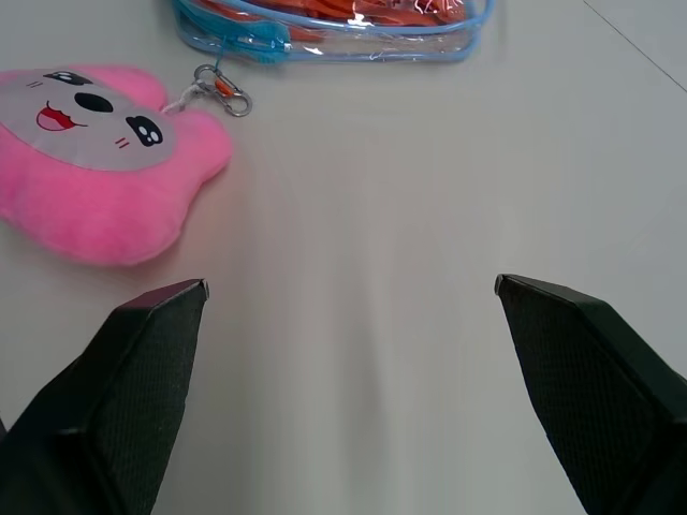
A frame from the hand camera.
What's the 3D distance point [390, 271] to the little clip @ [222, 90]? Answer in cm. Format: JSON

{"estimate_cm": 13.3}

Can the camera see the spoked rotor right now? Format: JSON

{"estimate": false}

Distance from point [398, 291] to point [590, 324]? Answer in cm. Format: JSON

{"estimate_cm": 13.0}

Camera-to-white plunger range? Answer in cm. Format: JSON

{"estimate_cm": null}

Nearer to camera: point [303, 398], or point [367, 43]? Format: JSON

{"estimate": "point [303, 398]"}

